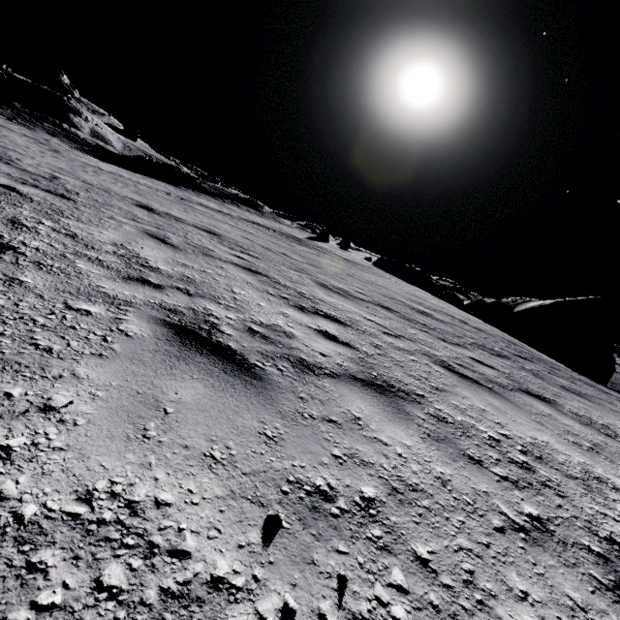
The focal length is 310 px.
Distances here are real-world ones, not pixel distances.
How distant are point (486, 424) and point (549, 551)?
1.61 m

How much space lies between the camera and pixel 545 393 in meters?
5.98

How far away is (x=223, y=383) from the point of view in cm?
215

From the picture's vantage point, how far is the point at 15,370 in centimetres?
155

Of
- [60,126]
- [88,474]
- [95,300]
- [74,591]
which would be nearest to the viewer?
[74,591]

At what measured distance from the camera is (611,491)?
2945 mm

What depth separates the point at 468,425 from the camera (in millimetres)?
3111

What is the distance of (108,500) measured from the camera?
114 cm

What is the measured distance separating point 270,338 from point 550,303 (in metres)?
30.1

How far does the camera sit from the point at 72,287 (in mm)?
2633

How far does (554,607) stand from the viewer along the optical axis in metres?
1.46

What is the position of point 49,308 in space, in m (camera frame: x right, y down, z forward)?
(-1.84, -0.01, 2.20)

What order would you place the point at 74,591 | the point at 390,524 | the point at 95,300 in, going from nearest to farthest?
the point at 74,591, the point at 390,524, the point at 95,300

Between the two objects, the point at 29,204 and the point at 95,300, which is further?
the point at 29,204

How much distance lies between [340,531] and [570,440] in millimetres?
4110

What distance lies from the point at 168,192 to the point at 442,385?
22.1 metres

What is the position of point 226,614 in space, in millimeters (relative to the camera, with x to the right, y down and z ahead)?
(-260, 946, 963)

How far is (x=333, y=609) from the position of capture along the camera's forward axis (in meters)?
1.09

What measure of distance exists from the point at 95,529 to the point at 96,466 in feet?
0.89

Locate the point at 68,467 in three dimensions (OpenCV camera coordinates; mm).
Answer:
(-937, 610, 1201)

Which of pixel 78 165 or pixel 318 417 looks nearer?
pixel 318 417

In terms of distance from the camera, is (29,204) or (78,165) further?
(78,165)

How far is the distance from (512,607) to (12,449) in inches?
86.1
